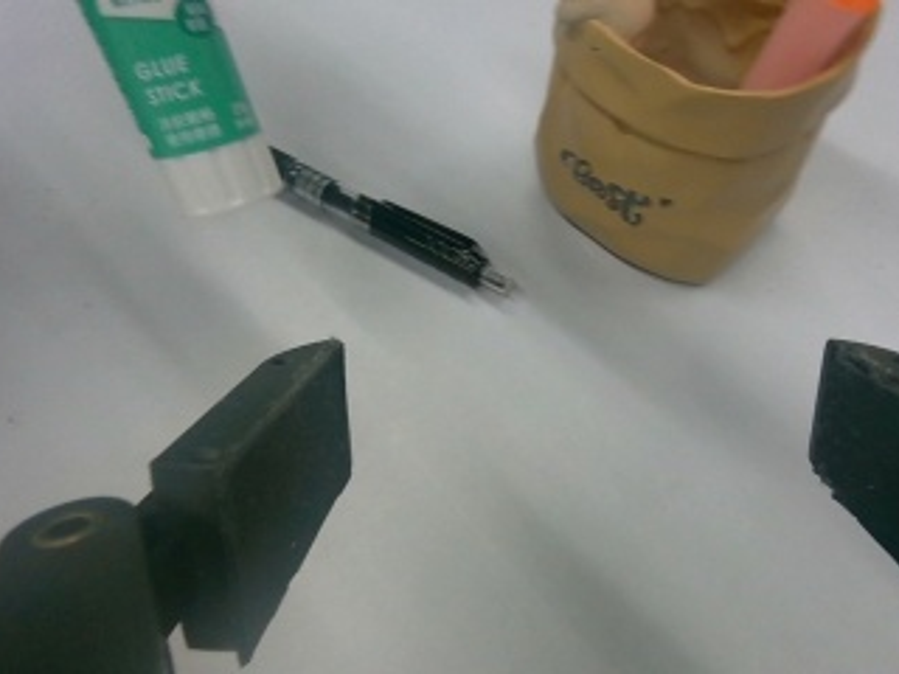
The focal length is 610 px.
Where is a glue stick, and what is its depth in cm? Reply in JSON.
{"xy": [158, 35], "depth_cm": 12.0}
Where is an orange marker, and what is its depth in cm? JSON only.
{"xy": [821, 32], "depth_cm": 12.7}
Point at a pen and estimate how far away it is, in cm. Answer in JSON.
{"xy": [431, 242], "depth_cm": 20.0}
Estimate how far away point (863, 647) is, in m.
0.146
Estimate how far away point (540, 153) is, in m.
0.198
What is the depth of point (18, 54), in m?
0.269
